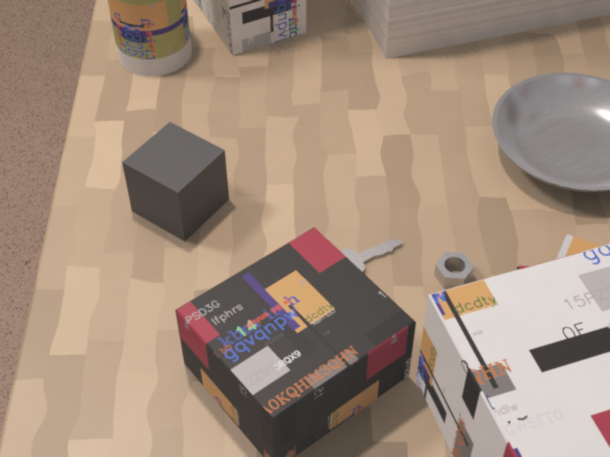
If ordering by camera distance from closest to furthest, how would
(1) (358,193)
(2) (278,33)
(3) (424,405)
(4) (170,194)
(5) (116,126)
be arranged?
1. (3) (424,405)
2. (4) (170,194)
3. (1) (358,193)
4. (5) (116,126)
5. (2) (278,33)

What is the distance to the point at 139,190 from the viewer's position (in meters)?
0.594

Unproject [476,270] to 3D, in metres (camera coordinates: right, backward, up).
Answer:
(0.100, -0.585, -0.024)

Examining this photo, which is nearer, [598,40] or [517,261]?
[517,261]

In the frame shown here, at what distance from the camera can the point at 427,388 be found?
17.71 inches

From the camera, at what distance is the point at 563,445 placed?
1.208 ft

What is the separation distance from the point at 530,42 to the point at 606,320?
36.7cm

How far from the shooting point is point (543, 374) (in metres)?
0.389

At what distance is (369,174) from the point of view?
637 mm

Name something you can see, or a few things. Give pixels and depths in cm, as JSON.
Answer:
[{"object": "nut", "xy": [454, 263], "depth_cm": 58.3}, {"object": "cube", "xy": [177, 180], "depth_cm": 57.5}]

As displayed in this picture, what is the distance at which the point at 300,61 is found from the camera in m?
0.713

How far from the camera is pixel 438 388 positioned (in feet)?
1.426

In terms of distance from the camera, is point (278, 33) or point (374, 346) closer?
point (374, 346)

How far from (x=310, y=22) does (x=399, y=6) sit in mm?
85

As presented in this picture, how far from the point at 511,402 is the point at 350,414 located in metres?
0.150

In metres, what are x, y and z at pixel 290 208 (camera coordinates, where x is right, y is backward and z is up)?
(-0.009, -0.618, 0.013)

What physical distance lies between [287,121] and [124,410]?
9.40 inches

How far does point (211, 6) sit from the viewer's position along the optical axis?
724 mm
